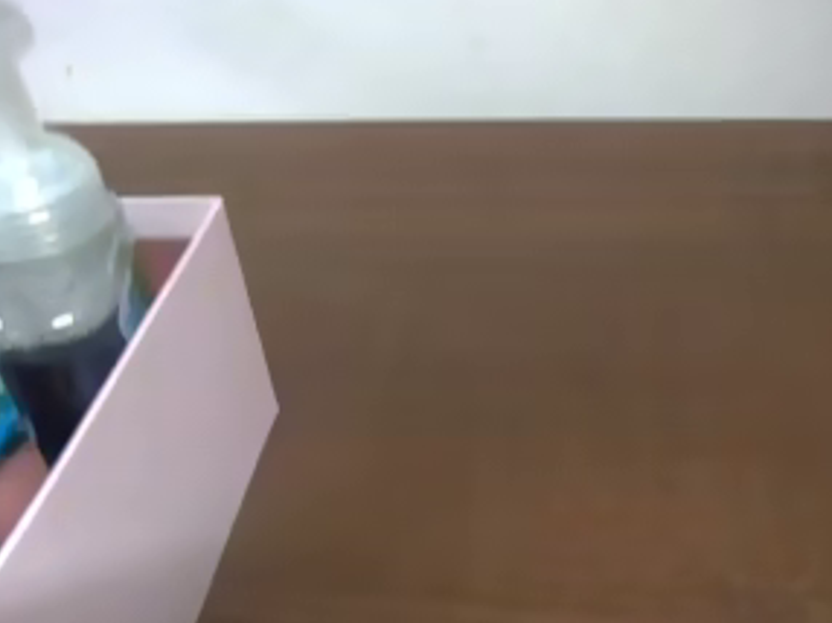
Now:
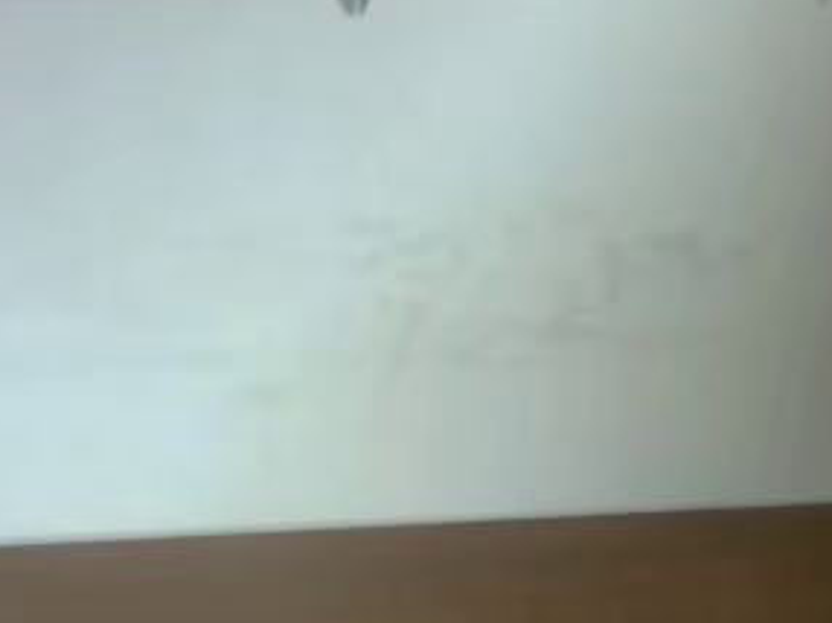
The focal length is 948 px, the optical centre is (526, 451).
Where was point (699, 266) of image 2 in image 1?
out of view
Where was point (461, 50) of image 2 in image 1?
out of view
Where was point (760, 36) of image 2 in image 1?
out of view
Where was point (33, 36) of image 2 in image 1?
out of view
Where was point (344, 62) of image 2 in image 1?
out of view
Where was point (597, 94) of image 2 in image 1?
out of view
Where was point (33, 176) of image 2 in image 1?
out of view
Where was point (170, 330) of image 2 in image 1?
out of view
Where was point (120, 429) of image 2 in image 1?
out of view
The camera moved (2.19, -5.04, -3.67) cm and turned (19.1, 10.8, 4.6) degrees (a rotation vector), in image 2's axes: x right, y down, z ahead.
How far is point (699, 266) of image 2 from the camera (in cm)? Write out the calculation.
In image 1: out of view, so can't triangulate
Depth: about 61.6 cm
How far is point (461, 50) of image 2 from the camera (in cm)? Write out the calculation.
In image 1: out of view, so can't triangulate
Depth: about 55.3 cm
